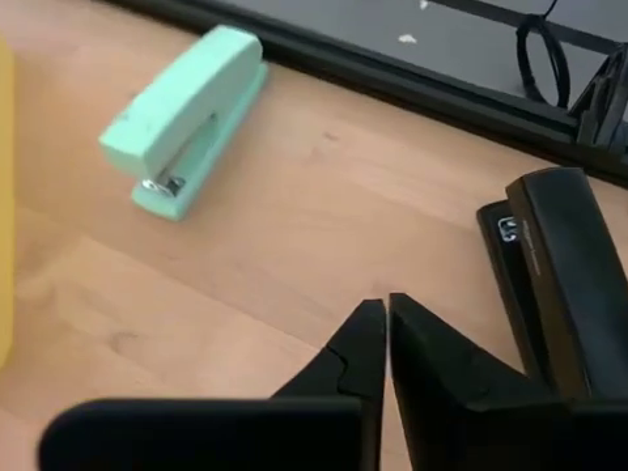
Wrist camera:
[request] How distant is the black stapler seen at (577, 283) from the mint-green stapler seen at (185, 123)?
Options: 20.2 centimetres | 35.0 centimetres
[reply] 20.2 centimetres
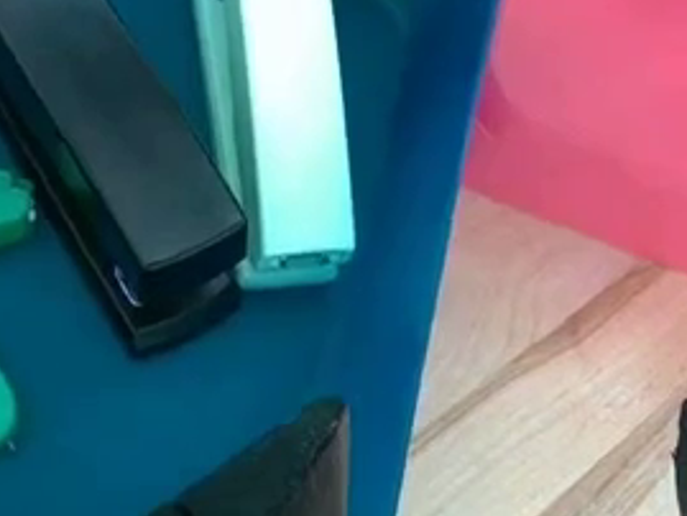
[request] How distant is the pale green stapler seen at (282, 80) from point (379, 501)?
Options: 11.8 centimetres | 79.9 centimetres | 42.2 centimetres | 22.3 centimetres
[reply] 11.8 centimetres
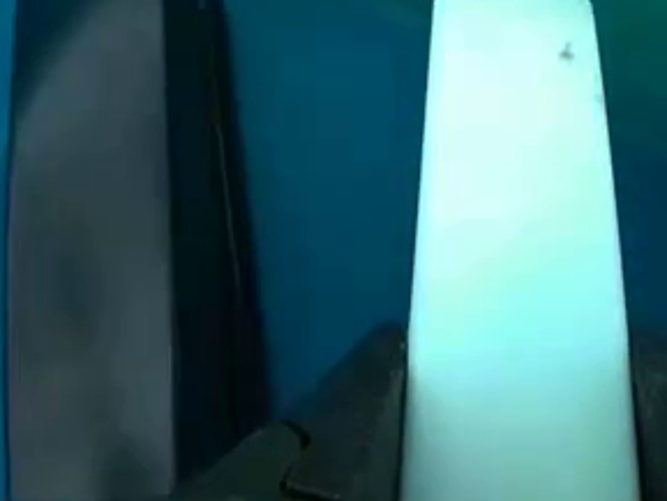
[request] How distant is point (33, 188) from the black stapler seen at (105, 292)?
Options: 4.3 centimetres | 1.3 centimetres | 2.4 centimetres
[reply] 2.4 centimetres
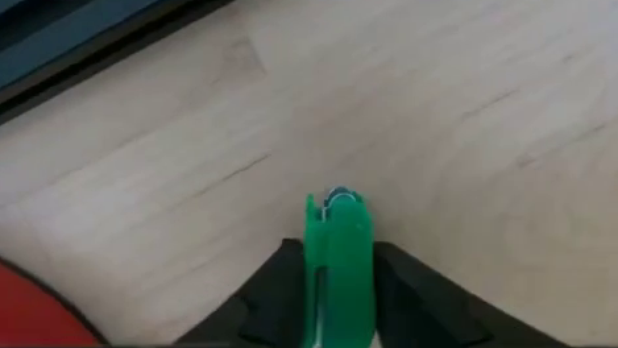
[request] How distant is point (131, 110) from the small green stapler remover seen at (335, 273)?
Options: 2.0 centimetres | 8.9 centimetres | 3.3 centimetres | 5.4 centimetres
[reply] 5.4 centimetres
